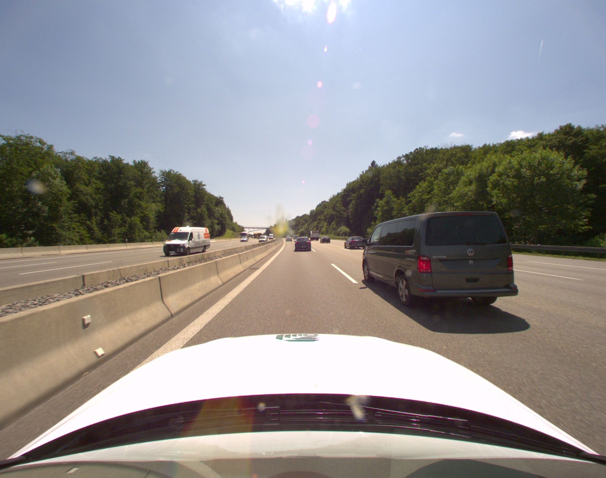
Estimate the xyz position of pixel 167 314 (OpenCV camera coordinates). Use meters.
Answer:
(-2.55, 1.40, 4.86)

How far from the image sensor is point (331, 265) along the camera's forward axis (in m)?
13.9

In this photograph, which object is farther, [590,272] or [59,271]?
[59,271]

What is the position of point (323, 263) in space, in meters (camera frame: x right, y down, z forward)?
(1.11, 1.35, 14.81)

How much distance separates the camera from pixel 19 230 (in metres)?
47.5

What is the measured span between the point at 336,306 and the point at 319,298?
2.84 feet

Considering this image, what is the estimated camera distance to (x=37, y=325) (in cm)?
258

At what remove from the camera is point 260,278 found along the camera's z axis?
31.8ft

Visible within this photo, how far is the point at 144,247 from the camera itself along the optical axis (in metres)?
40.1

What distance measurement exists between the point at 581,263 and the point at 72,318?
803 inches

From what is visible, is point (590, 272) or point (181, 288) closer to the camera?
point (181, 288)

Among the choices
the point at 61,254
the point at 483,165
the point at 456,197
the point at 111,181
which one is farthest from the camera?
the point at 111,181

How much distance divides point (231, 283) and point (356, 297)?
4208mm

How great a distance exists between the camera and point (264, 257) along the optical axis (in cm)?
1924

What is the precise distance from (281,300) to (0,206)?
2524 inches

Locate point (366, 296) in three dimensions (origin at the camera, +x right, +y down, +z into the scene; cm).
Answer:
(157, 141, 662)

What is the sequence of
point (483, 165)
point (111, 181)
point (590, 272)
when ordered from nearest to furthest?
point (590, 272) < point (483, 165) < point (111, 181)

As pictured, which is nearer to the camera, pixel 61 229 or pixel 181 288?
pixel 181 288

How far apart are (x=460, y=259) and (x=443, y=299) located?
2.53 ft

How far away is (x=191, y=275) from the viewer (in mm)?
6458

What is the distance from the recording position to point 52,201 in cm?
5392

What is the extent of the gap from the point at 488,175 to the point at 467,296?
3812 centimetres

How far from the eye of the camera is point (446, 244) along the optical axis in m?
4.14
